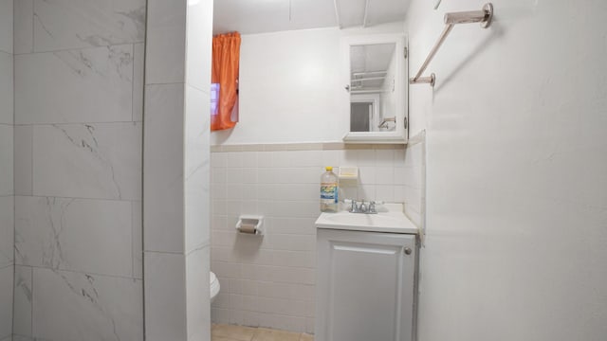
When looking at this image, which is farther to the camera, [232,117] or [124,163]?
[232,117]

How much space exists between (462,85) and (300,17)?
1409 mm

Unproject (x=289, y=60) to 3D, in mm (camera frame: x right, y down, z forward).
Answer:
(-110, -885, 1870)

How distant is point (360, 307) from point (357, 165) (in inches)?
37.1

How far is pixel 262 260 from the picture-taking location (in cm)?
188

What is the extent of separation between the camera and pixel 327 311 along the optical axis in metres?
1.33

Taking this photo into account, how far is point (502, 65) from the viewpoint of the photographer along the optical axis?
0.52 meters

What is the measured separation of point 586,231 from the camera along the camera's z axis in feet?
1.04

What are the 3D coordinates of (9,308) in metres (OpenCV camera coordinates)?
(-1.04, 0.49, 0.83)

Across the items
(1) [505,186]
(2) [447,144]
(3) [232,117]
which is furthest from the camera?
(3) [232,117]

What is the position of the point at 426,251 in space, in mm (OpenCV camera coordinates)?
(582, 384, 1105)

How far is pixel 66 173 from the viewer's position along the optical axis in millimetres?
803

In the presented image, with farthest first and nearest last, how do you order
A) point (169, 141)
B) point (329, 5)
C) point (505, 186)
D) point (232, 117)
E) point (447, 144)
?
1. point (232, 117)
2. point (329, 5)
3. point (447, 144)
4. point (169, 141)
5. point (505, 186)

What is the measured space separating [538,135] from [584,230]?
0.17 meters

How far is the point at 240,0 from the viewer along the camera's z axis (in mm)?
1551

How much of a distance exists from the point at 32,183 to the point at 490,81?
1.46 m

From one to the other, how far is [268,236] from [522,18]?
1.79m

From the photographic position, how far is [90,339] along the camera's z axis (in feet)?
2.60

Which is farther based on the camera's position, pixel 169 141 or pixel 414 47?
pixel 414 47

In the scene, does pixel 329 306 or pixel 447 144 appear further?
pixel 329 306

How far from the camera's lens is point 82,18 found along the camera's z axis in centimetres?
80

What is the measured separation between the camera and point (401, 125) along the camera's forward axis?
5.24ft

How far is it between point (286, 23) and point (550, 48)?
176cm
